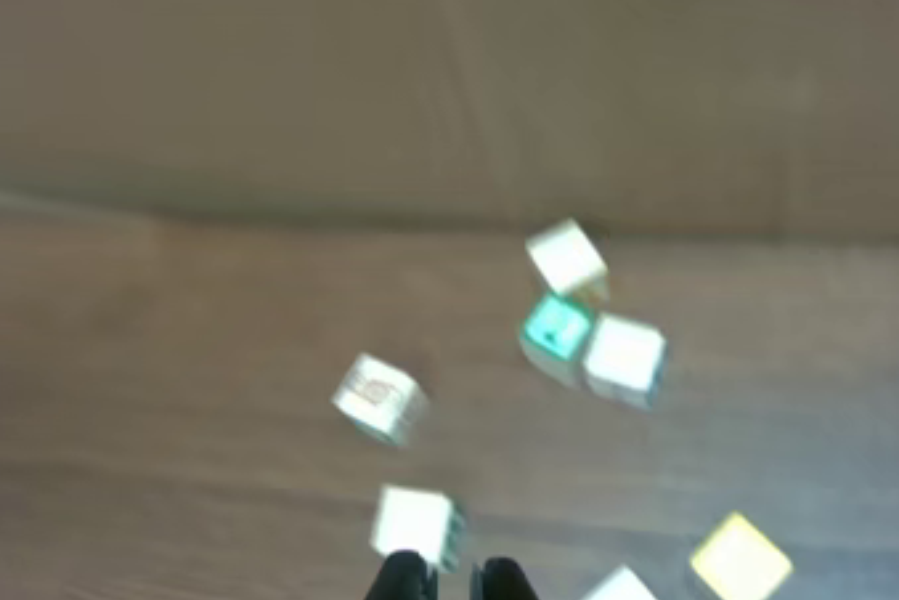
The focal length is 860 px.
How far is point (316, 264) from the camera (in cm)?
51.9
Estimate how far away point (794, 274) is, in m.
0.444
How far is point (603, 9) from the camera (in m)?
0.337
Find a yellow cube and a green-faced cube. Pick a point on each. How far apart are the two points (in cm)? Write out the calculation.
Yellow cube: at (738, 564), depth ≈ 35.3 cm
Green-faced cube: at (555, 330), depth ≈ 42.3 cm
Offset across the image ≈ 11.5 cm
Depth offset = 42.3 - 35.3 = 7.0 cm
Total distance = √(offset across the image² + depth offset²) = √(11.5² + 7.0²) = 13.5 cm
